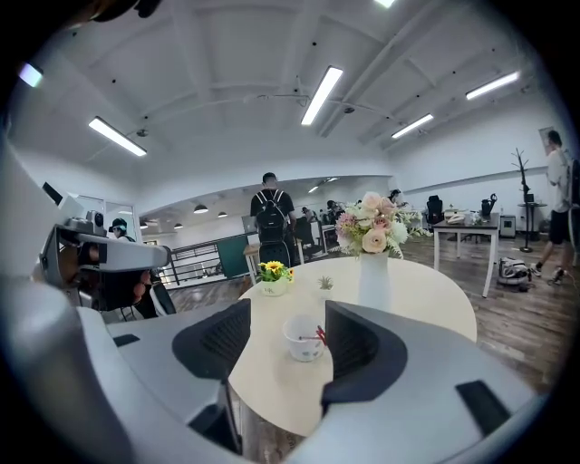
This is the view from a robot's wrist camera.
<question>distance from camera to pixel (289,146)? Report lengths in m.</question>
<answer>3.07 m</answer>
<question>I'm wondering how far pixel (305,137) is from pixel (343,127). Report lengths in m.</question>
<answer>1.11 m</answer>
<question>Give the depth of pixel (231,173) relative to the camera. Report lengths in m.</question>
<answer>2.82 m</answer>
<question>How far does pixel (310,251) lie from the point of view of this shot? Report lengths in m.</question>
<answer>2.96 m</answer>
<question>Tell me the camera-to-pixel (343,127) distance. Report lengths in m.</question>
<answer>3.00 m</answer>
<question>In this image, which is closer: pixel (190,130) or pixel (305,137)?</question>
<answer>pixel (190,130)</answer>
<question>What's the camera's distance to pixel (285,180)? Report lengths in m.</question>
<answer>3.13 m</answer>
